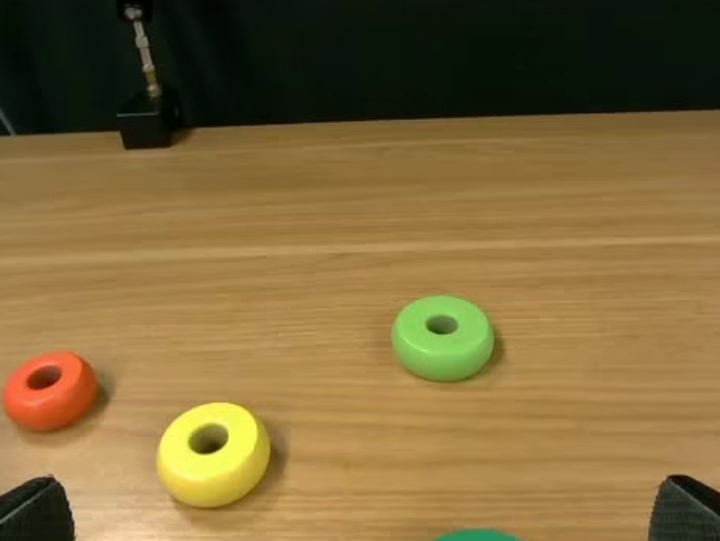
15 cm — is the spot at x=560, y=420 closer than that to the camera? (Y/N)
N
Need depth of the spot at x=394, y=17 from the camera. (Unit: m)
0.622
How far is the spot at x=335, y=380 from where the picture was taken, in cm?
31.5
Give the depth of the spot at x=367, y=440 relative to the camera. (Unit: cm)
28.1
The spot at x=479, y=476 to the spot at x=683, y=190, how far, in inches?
12.5
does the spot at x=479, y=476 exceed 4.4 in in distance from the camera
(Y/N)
Y
